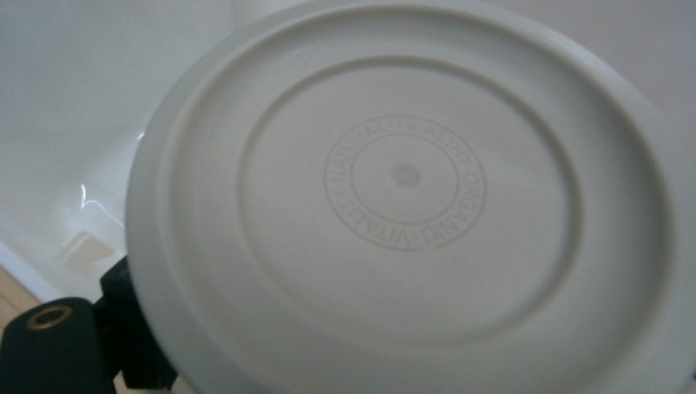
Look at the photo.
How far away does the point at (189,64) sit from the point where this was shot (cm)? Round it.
17cm
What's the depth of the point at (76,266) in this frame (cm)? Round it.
13cm
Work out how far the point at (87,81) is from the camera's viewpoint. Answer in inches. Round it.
5in
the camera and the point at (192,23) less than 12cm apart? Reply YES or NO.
NO
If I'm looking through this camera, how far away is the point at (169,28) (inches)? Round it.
6in
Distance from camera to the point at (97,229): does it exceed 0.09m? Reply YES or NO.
YES
